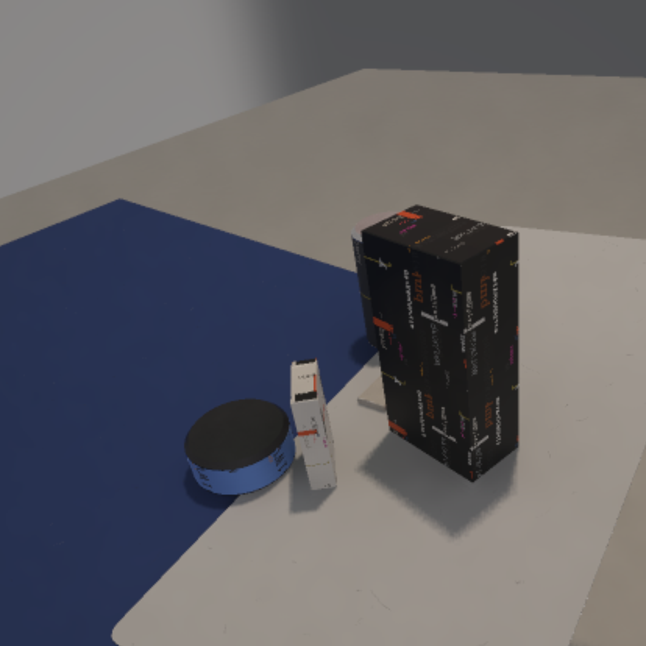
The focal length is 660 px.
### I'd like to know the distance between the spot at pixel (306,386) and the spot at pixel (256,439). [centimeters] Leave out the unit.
7.1

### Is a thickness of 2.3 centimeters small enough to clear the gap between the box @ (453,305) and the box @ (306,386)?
yes

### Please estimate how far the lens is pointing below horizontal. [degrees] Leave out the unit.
30

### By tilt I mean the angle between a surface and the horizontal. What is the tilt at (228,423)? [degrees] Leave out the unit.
0

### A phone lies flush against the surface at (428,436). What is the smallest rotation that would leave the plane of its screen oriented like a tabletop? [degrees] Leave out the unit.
90

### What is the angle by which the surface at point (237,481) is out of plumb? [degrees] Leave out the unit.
0

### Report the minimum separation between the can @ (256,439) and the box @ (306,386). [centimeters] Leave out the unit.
1.2

